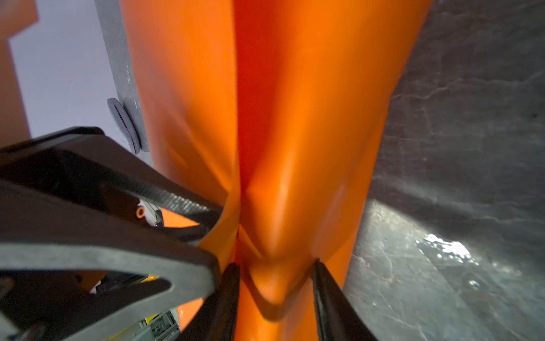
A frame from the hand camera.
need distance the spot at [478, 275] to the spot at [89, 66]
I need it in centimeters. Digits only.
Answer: 73.9
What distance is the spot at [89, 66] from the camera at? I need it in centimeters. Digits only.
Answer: 47.9
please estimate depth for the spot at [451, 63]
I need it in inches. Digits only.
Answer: 3.2
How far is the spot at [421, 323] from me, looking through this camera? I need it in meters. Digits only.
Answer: 0.115
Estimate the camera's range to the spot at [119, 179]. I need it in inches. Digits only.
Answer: 3.3
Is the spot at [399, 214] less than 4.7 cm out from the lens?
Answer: No.
